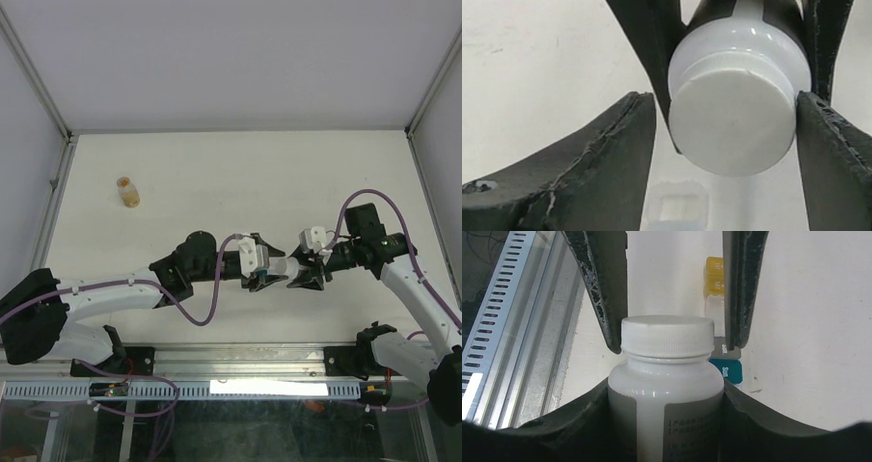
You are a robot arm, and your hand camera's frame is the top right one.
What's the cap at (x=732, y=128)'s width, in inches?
1.5 inches
